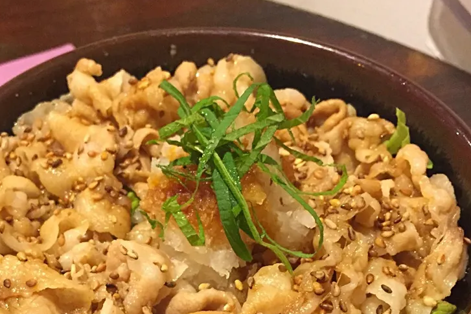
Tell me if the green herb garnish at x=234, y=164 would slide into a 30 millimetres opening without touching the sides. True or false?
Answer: false
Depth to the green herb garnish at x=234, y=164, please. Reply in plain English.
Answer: Its depth is about 291 millimetres.
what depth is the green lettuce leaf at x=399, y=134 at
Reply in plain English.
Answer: Maybe 326 millimetres.
